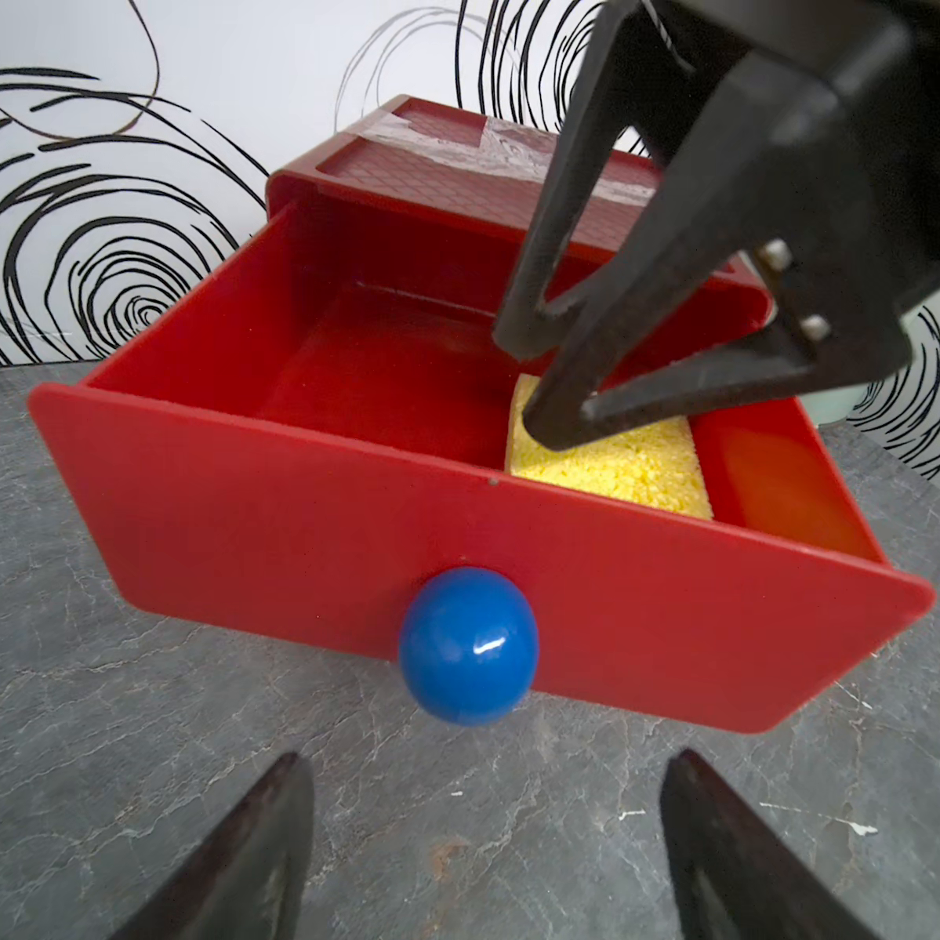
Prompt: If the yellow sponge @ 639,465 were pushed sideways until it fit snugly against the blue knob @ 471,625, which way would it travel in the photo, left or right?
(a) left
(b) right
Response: (a)

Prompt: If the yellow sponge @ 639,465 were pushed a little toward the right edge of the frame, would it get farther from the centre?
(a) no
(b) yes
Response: (b)

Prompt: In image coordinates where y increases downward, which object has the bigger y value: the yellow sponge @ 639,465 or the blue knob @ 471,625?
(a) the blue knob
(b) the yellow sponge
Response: (a)

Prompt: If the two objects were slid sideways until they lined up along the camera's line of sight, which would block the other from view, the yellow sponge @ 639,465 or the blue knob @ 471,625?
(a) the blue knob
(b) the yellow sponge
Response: (a)

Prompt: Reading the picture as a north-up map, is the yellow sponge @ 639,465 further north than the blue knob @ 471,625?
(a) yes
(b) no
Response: (a)

